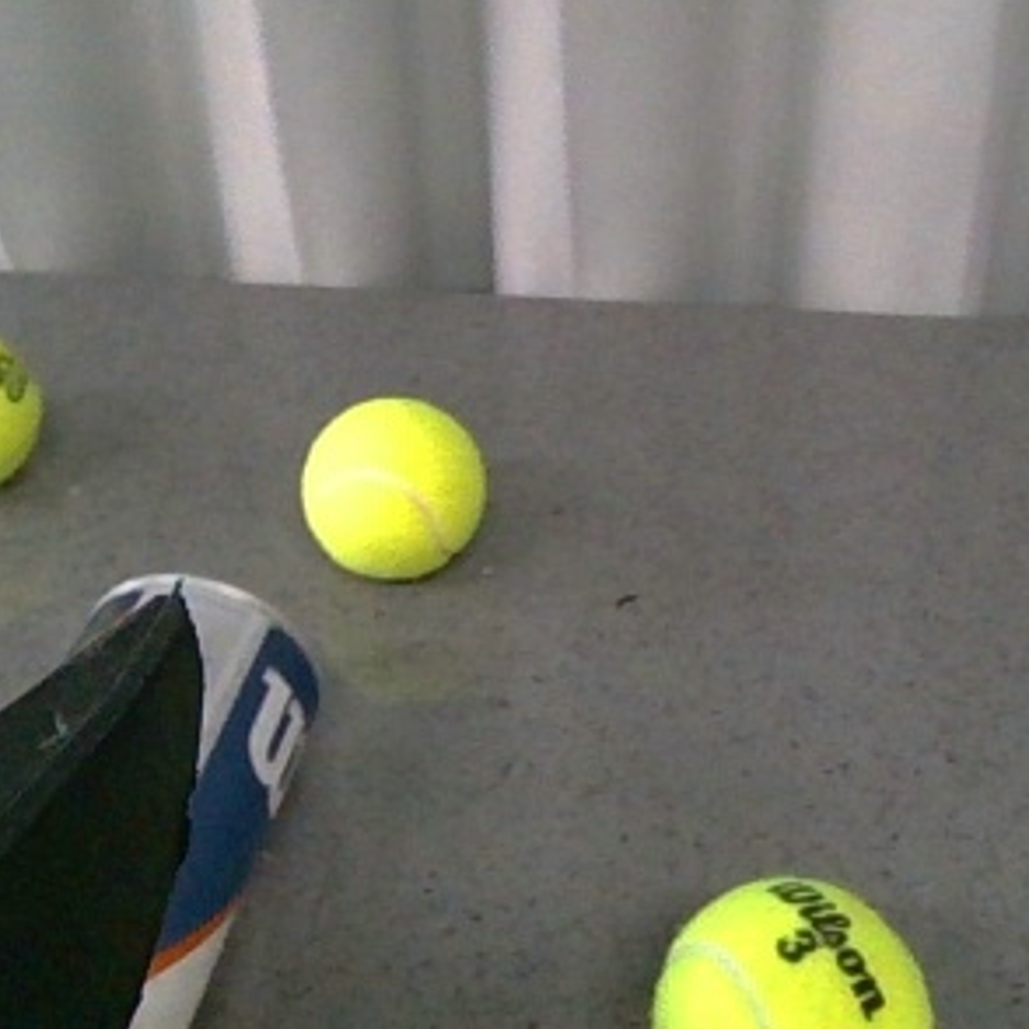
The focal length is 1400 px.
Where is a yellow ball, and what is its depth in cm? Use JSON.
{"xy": [796, 1013], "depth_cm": 31.9}
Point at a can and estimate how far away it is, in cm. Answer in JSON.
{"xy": [222, 803], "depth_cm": 38.4}
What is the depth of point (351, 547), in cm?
51.1
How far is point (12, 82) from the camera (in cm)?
68.9
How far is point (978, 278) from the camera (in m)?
0.716
